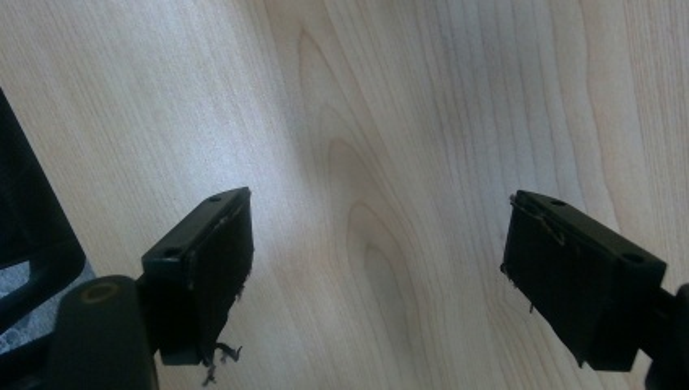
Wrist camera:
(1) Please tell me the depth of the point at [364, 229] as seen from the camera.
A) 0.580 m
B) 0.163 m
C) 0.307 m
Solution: B)
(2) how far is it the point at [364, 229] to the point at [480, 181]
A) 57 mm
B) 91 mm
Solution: A)
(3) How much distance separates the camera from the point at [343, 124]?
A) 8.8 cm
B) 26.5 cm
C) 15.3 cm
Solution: C)
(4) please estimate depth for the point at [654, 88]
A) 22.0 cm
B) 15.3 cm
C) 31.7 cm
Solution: B)
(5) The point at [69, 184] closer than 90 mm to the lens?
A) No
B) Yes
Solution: A)
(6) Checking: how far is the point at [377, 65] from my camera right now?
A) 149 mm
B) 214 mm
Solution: A)
